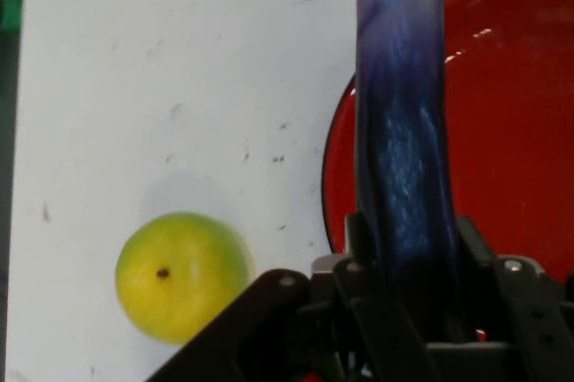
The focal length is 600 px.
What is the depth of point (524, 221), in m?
0.352
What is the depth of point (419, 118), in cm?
15.3
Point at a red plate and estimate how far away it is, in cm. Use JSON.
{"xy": [539, 104], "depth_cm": 36.1}
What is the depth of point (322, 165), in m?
0.370
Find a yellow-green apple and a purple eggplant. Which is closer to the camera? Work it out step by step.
Yellow-green apple: pixel (181, 274), depth: about 36.3 cm
Purple eggplant: pixel (402, 115), depth: about 15.4 cm
Depths: 15.4 < 36.3
Closer: purple eggplant
